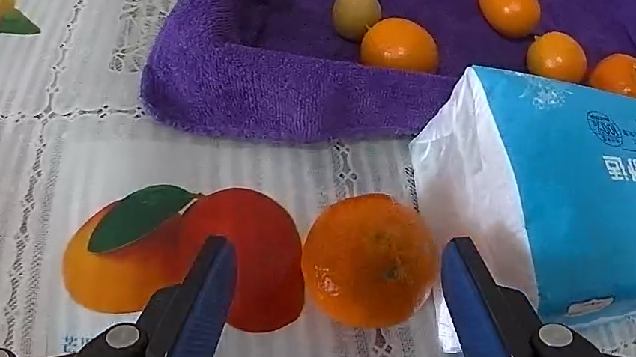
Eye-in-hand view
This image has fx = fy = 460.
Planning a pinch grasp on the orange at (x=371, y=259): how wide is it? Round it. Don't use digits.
Four centimetres
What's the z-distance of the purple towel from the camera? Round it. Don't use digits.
Fifteen centimetres
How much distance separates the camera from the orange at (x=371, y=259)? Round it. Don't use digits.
Thirteen centimetres
